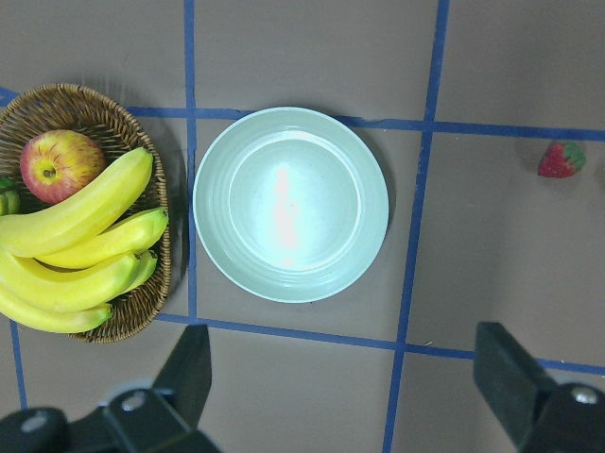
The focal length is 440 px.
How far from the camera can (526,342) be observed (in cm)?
45.9

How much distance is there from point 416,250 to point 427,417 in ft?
0.652

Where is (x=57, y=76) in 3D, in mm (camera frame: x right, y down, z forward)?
(-265, -156, 464)

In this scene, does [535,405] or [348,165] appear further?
[348,165]

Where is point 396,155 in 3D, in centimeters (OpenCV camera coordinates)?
(8.5, -6.8, 43.1)

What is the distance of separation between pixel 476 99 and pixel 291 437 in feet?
1.413

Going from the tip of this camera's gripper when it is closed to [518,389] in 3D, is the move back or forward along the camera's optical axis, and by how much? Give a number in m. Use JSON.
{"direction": "back", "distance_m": 0.046}

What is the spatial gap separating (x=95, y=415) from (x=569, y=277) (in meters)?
0.454

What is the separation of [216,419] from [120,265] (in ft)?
0.799

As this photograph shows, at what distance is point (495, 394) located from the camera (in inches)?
5.06

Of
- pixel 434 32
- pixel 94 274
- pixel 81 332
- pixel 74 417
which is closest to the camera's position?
pixel 434 32

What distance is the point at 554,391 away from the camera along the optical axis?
0.105m

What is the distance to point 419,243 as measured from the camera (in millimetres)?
450

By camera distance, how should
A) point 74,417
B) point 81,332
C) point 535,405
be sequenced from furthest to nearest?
point 74,417 → point 81,332 → point 535,405

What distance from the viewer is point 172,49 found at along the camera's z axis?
1.439 ft

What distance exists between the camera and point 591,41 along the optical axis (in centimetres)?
38.3

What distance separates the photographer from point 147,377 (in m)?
0.541

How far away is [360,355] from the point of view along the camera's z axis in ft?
1.614

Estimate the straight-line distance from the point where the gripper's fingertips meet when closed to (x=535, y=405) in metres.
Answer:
0.068

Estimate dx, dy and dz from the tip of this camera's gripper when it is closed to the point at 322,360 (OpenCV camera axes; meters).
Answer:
(0.004, 0.114, 0.341)

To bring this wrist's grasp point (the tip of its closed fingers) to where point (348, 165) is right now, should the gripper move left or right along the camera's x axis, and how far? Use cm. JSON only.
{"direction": "right", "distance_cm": 2.6}

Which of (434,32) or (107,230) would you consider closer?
(434,32)

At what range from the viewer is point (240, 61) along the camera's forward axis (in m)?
0.431

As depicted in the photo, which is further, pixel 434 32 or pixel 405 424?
pixel 405 424

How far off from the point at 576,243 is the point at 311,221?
0.847 ft

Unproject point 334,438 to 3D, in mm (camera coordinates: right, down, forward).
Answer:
(29, 253, 524)

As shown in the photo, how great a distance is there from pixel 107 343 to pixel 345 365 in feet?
0.953
